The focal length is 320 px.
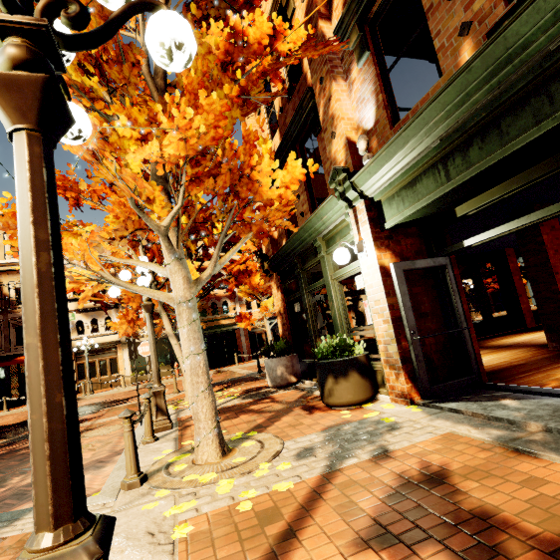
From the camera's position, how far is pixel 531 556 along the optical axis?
176 centimetres

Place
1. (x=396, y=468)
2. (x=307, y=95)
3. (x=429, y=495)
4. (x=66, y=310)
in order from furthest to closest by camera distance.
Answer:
(x=307, y=95) → (x=396, y=468) → (x=429, y=495) → (x=66, y=310)

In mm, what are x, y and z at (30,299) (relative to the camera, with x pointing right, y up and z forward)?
(-919, -73, 1147)

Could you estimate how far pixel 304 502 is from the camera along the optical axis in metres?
2.70

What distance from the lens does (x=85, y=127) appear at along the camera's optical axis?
6.56ft

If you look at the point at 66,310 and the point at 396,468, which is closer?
the point at 66,310

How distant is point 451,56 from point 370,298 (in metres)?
3.49

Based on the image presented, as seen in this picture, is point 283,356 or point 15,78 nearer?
point 15,78

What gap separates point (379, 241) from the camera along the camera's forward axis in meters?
5.52

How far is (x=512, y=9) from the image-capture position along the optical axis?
3.21 meters

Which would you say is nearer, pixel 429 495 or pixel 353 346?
pixel 429 495

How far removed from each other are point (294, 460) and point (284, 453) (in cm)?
30

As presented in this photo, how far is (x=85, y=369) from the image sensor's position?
23.1m

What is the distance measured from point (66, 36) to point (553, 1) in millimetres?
3686

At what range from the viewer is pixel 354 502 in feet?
8.53

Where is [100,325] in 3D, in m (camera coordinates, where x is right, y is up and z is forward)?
(-13.96, -3.56, 24.24)

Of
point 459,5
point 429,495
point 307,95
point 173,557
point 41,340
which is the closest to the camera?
point 41,340

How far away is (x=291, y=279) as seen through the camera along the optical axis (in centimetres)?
962

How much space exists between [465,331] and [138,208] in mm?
5250

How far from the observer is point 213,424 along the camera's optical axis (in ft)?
13.5

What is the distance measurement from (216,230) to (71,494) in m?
8.96

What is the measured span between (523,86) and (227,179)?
3132mm

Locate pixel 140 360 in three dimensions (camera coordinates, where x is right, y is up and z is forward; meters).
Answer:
(-10.92, -6.29, 24.32)
